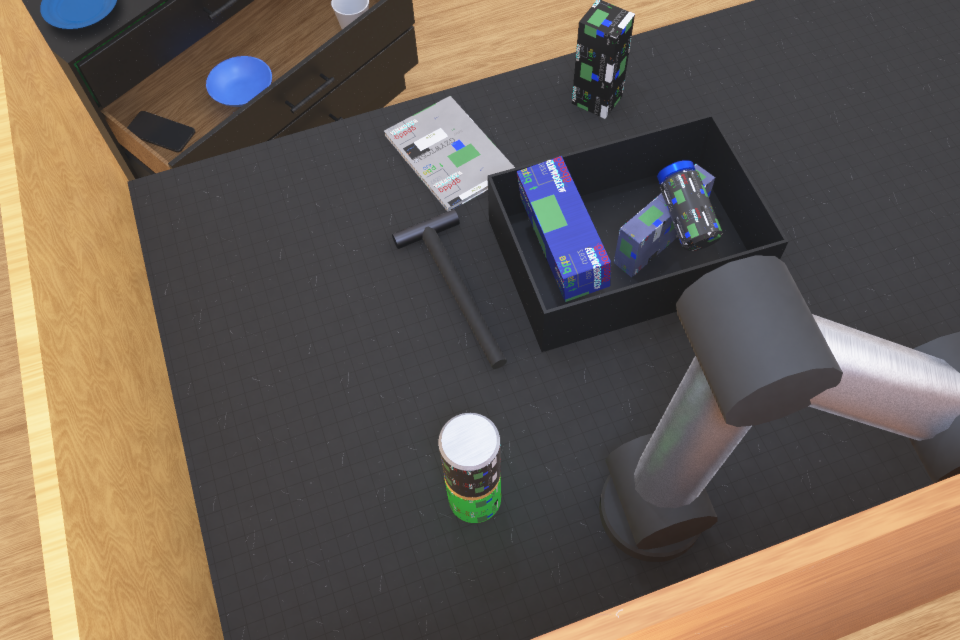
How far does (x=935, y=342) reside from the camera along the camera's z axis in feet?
2.89

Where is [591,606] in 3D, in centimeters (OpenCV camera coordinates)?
(14.8, 37.9, 119.5)

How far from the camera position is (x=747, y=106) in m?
1.61

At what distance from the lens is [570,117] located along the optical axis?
160.6cm

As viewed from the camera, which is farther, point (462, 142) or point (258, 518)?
point (462, 142)

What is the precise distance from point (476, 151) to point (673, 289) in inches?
17.39

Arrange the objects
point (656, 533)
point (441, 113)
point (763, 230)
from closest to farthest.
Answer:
point (656, 533), point (763, 230), point (441, 113)

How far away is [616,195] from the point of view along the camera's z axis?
1.52m

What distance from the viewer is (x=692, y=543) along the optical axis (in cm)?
120.1

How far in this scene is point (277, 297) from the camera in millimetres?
1441

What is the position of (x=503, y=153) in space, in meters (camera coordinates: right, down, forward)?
(0.041, -0.290, 1.571)

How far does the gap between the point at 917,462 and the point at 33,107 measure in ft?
4.17

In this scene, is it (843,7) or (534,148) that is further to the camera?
(843,7)

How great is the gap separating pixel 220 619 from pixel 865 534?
86.8 cm

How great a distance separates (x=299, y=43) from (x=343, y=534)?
4.353 ft

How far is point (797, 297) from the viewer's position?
0.81 metres

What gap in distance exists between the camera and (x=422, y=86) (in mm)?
2618

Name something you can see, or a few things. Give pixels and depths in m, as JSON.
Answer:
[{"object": "can", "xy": [470, 454], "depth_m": 1.071}, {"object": "book", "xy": [448, 152], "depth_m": 1.560}]
